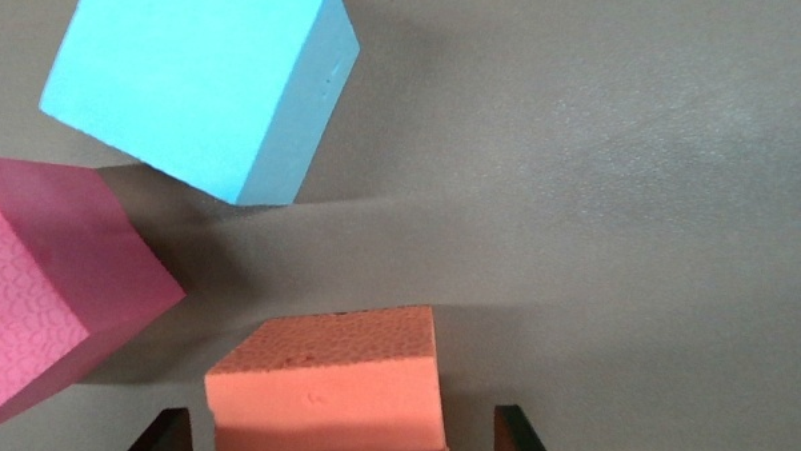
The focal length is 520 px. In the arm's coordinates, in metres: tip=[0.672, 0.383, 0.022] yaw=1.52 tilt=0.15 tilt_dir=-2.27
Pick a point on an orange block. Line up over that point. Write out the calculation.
Orange block: at (328, 426)
Where the gripper would land: (343, 414)
Error right in the picture ≈ 0.002 m
Error up in the picture ≈ 0.012 m (measured in the arm's xy plane; from this camera angle, the point appears below the landing spot)
Picture right, in the arm's axes = (cos(yaw), sin(yaw)) = (cos(1.52), sin(1.52)) = (0.051, 0.999)
Picture up, in the arm's axes = (-sin(yaw), cos(yaw)) = (-0.999, 0.051)
Move = error right × picture right + error up × picture up = 0.002 × (0.051, 0.999) + 0.012 × (-0.999, 0.051) = (-0.012, 0.003) m
New position = tip + move = (0.672, 0.383) + (-0.012, 0.003) = (0.660, 0.386) m
Distance to move = √((-0.012)² + 0.003²) = 0.012 m
Lined up to begin with (within 0.02 m)? 0.012 < 0.02, so yes
